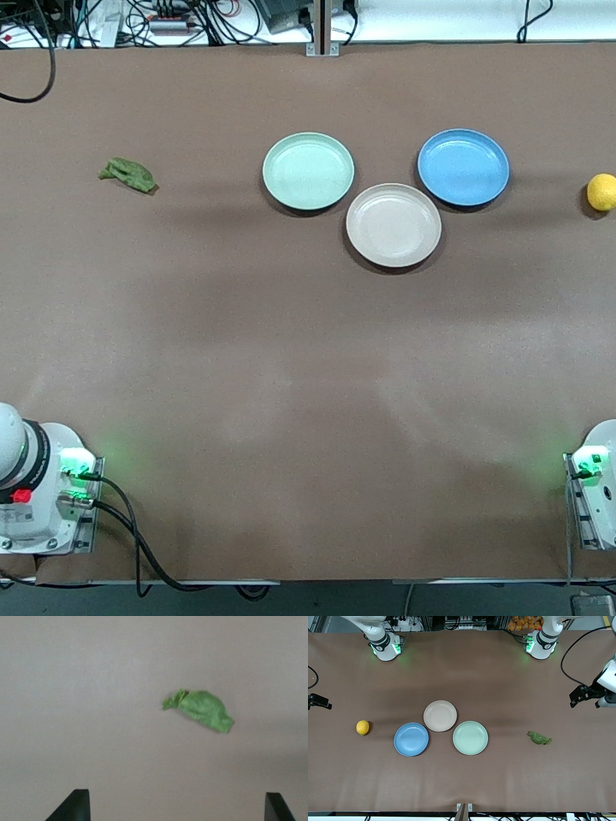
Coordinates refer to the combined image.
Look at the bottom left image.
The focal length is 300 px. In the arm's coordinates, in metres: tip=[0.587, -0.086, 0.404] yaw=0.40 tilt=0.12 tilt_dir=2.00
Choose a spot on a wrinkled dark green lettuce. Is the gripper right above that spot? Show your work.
Wrinkled dark green lettuce: at (200, 710)
Spot straight below the gripper: (192, 733)
Error right in the image ≈ 0.016 m
Error up in the image ≈ 0.044 m
Image right, in the arm's axes = (cos(yaw), sin(yaw)) = (cos(0.40), sin(0.40)) = (0.921, 0.389)
Image up, in the arm's axes = (-sin(yaw), cos(yaw)) = (-0.389, 0.921)
Move = error right × image right + error up × image up = 0.016 × (0.921, 0.389) + 0.044 × (-0.389, 0.921) = (-0.002, 0.047) m
New position = tip + move = (0.587, -0.086) + (-0.002, 0.047) = (0.585, -0.039) m
Length of the move = √((-0.002)² + 0.047²) = 0.047 m
Lined up (within 0.02 m)? 0.047 ≥ 0.02, so no
